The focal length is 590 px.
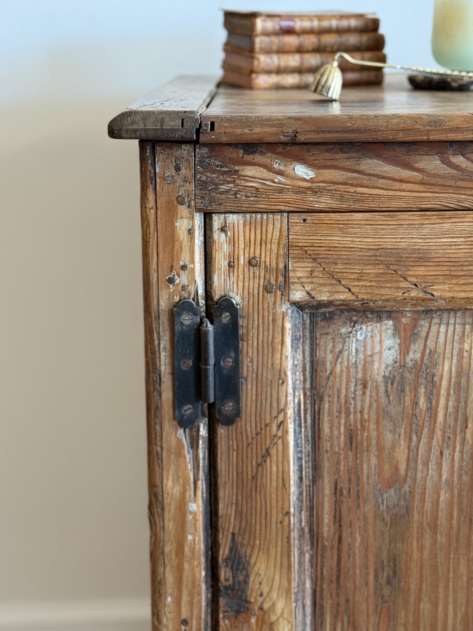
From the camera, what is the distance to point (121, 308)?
1.08 metres

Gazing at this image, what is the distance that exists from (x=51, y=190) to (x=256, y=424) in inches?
26.1

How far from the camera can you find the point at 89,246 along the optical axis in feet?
3.46

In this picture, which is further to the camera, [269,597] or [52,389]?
[52,389]

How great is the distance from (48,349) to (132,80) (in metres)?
0.49

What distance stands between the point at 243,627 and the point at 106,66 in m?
0.87

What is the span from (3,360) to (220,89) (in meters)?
0.64

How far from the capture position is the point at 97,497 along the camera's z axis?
1.14 metres

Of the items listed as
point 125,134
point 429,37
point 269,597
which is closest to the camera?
point 125,134

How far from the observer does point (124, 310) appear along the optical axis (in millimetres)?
1082

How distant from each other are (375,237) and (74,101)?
685 millimetres

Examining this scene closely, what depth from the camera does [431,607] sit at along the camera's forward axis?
0.62 m

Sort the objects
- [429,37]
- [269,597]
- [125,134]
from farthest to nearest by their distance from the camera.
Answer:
[429,37], [269,597], [125,134]

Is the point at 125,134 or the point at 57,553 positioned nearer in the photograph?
the point at 125,134

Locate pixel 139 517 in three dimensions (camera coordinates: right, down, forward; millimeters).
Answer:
(-187, 389, 1145)

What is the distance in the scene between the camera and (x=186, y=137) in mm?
493

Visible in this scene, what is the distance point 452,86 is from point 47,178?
0.66 m

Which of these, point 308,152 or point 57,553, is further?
point 57,553

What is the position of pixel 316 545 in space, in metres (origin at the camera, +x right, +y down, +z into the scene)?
(0.08, 0.24, 0.61)

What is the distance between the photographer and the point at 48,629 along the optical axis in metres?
1.16

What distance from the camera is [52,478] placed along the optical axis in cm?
113

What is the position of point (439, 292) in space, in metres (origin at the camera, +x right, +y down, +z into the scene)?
(0.19, -0.02, 0.54)

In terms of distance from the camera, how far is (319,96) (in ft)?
2.21
